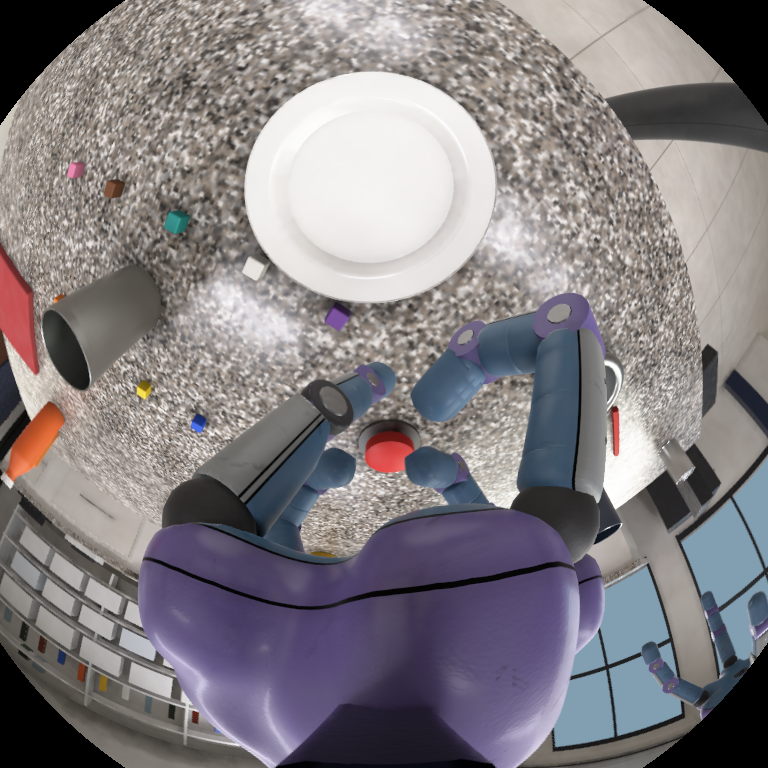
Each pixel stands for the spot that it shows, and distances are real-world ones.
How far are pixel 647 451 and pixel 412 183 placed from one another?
642 mm

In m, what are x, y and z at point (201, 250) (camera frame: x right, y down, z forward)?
(-0.158, -0.116, 0.186)

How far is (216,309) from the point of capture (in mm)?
220

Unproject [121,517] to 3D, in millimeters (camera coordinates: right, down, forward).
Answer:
(-2365, 1203, 1504)

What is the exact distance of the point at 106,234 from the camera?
155mm

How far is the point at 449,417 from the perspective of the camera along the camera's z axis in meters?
0.113

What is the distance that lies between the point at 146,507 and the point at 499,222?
0.923 metres

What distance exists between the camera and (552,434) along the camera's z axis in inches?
2.18

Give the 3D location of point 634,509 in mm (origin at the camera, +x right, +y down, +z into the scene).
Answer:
(2515, 1260, 1791)

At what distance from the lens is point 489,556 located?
0.025 meters

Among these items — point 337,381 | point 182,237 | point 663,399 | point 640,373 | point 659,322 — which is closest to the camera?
point 337,381

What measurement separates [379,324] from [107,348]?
0.776 ft

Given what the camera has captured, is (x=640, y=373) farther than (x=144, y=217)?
Yes

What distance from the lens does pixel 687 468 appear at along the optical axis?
30.8 centimetres

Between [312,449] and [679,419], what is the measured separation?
26.78 inches

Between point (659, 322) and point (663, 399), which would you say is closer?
point (659, 322)

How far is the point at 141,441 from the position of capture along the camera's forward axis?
337 millimetres

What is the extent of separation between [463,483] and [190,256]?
0.280m

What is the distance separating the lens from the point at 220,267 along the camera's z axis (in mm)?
198

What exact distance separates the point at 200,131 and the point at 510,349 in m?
0.273

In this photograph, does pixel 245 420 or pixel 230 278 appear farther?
pixel 245 420

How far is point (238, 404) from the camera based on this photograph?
0.944 feet

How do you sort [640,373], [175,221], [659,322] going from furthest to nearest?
[640,373] > [659,322] > [175,221]
